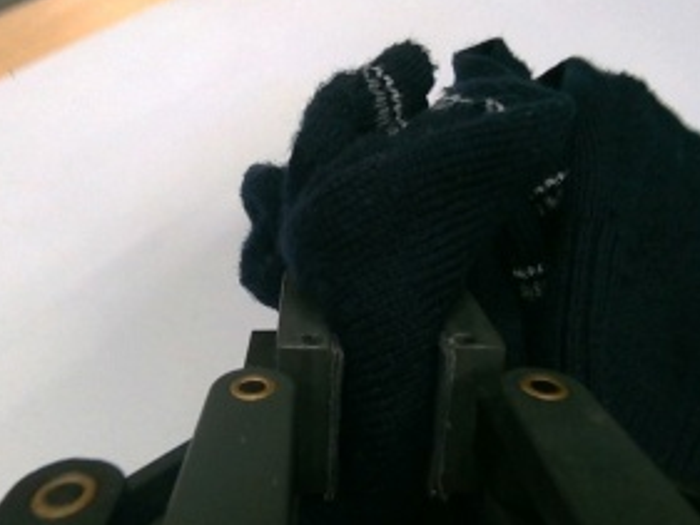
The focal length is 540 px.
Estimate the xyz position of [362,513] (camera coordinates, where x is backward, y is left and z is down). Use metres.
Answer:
(-0.085, -0.002, 0.040)

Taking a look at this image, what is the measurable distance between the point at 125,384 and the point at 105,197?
0.312 ft

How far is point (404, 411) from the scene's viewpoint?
0.274ft

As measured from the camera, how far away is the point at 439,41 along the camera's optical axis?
1.045ft

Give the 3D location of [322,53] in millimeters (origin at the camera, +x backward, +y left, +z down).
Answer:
(-309, 16, -119)

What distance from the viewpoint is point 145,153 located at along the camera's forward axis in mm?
262

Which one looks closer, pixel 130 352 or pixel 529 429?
pixel 529 429

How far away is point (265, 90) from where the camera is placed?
290 millimetres

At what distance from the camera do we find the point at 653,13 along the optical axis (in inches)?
13.33

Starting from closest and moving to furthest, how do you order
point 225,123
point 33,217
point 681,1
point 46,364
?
point 46,364 → point 33,217 → point 225,123 → point 681,1

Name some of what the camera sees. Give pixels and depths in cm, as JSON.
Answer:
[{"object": "dark knit garment", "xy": [581, 297], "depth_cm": 10.6}]

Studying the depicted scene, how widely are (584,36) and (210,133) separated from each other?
224mm

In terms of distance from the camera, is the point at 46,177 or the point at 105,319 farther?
the point at 46,177

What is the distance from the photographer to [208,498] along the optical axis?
0.052 metres

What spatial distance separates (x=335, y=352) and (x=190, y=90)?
247 mm

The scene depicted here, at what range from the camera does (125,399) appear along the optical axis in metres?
0.195

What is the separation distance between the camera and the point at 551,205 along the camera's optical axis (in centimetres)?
10.7

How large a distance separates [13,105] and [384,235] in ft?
0.911
